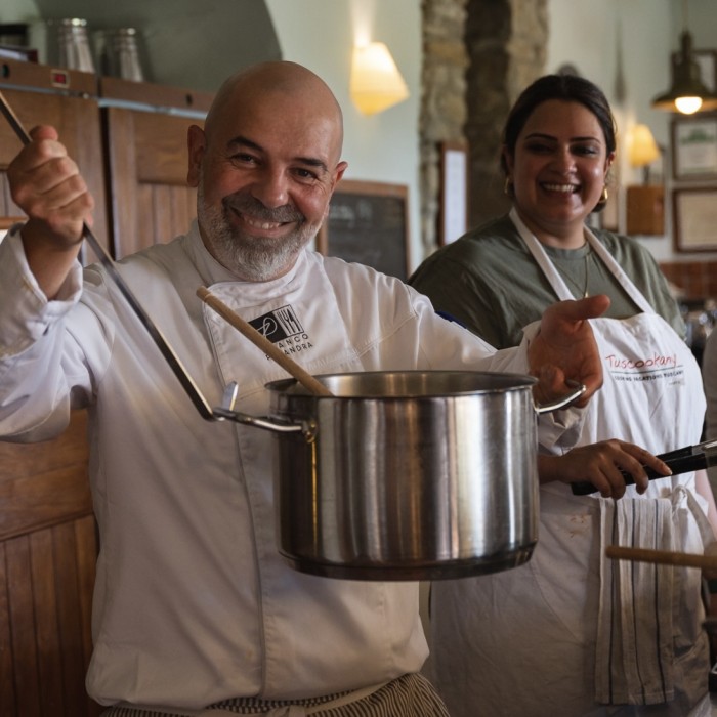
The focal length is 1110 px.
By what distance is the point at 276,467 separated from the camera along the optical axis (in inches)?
46.6

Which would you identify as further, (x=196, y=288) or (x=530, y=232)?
(x=530, y=232)

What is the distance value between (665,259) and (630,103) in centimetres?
155

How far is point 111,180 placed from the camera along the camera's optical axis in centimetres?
337

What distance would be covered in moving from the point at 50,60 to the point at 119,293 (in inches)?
100

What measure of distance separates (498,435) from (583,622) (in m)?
0.88

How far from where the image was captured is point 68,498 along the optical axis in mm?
2674

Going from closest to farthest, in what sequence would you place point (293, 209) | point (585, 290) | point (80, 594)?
1. point (293, 209)
2. point (585, 290)
3. point (80, 594)

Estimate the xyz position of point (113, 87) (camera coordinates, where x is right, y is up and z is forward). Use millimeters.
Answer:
(-750, 828, 3387)

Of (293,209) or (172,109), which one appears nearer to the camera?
(293,209)

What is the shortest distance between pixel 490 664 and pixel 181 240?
92cm

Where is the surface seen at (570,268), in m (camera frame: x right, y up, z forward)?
(0.42, 0.18, 2.21)

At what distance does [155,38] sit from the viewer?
4.21 metres

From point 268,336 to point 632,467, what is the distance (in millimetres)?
544

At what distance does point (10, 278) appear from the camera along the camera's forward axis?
44.4 inches

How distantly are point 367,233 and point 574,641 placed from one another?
115 inches

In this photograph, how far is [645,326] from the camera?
2086mm

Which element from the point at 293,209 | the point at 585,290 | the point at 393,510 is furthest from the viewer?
the point at 585,290

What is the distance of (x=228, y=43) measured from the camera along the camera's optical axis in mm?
4152

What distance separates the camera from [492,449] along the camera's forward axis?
1092mm

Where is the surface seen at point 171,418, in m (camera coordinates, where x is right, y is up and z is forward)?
(-0.24, -0.08, 1.42)

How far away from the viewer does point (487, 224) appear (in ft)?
7.32

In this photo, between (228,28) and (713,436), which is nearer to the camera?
(713,436)
